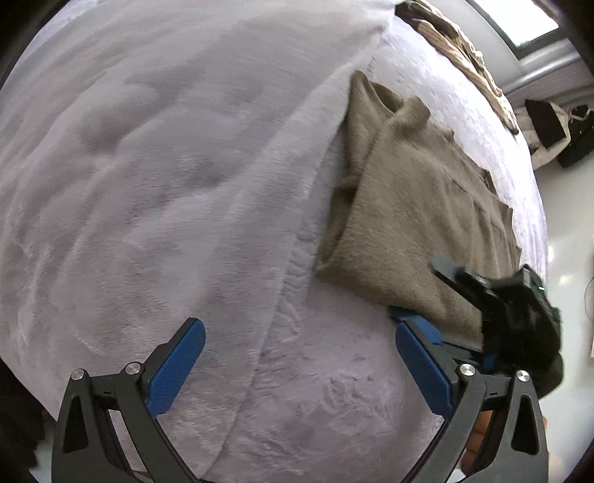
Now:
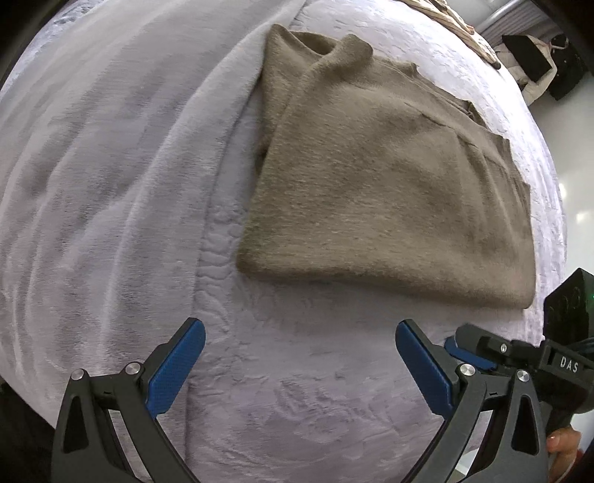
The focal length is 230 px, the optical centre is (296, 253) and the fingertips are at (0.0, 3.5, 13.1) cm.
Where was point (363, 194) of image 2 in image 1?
[411, 237]
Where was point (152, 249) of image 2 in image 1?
[252, 251]
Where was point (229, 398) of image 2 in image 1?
[282, 392]
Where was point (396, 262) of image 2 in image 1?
[421, 293]
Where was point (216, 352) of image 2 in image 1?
[283, 350]
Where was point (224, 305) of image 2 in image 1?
[297, 310]
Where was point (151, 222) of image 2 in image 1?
[256, 227]
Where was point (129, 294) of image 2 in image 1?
[220, 287]
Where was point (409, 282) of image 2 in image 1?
[427, 309]
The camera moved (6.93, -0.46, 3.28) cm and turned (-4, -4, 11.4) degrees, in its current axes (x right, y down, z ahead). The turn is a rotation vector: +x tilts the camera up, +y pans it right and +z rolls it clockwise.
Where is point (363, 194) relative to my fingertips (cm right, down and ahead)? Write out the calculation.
In image 1: (411, 237)
Lens distortion: too large to triangulate
Depth ≈ 16.6 cm
Right of the camera ≈ 5.1 cm
Down from the camera ≈ -4.5 cm
Offset = (right, down, depth) - fingertips = (5.1, -4.5, 16.6) - (0.0, 3.5, 13.1) = (5.1, -8.0, 3.5) cm
Between the fingers? no
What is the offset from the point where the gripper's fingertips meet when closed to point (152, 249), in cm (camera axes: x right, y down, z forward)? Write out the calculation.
In image 1: (252, 251)
Lens distortion: too large to triangulate
Depth ≈ 12.7 cm
Right of the camera ≈ -9.3 cm
Down from the camera ≈ -0.3 cm
Offset = (right, down, depth) - fingertips = (-9.3, -0.3, 12.7) - (0.0, 3.5, 13.1) = (-9.3, -3.8, -0.4) cm
Between the fingers? no
